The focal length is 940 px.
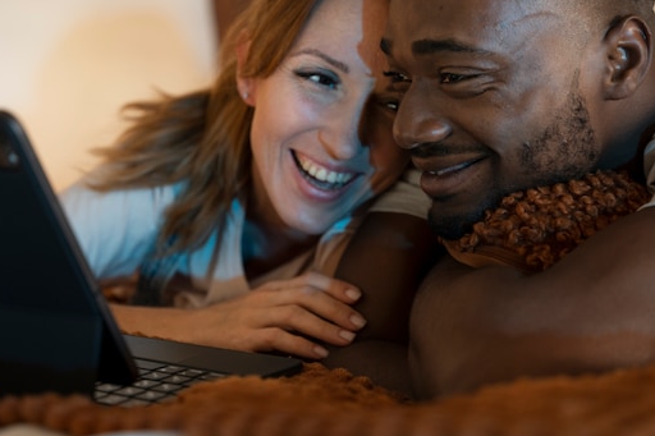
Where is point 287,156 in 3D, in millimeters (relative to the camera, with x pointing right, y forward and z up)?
(-62, 1443, 94)

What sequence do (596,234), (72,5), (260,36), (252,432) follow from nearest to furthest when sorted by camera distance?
(252,432), (596,234), (260,36), (72,5)

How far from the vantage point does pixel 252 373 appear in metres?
0.94

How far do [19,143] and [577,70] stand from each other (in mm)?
560

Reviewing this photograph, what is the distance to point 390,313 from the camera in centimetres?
115

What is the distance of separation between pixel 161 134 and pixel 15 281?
883mm

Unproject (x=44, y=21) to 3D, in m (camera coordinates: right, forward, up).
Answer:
(-0.66, 2.17, 0.46)

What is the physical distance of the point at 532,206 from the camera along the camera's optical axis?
3.16 feet

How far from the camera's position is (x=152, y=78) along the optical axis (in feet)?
8.01

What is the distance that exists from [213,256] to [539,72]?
0.75 m

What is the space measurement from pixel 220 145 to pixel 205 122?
0.40 ft

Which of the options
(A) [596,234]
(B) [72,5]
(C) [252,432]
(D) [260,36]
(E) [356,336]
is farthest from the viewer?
(B) [72,5]

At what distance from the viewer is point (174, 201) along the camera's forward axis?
1595 mm

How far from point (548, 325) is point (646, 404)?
20cm

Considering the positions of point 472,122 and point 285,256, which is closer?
point 472,122

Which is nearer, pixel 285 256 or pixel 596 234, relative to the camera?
pixel 596 234

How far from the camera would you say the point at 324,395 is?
2.69ft

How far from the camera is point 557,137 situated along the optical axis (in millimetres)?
970

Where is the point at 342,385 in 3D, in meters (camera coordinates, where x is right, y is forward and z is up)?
(0.01, 0.92, -0.16)

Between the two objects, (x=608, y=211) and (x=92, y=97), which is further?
(x=92, y=97)

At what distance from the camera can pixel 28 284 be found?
0.78 metres

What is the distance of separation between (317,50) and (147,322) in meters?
0.47

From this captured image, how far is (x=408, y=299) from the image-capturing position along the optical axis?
1.17 meters
